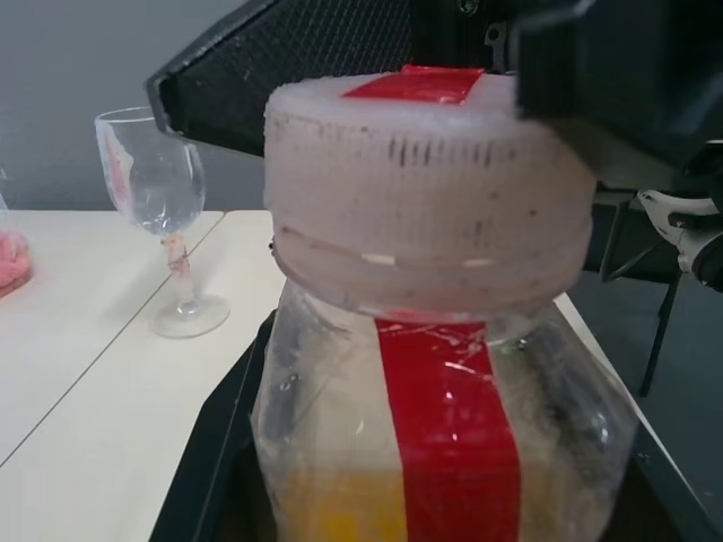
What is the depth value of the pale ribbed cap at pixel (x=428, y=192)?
0.060 m
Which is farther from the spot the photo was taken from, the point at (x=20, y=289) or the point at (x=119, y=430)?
the point at (x=20, y=289)
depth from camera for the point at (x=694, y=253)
0.268 m
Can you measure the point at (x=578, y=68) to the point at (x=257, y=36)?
0.048 m
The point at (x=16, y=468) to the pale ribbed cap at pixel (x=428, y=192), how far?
0.334 m
